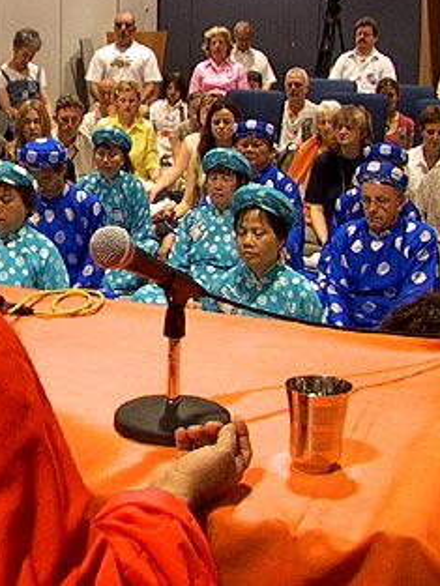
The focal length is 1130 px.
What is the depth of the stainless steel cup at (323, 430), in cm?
137.9
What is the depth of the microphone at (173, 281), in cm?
137.1
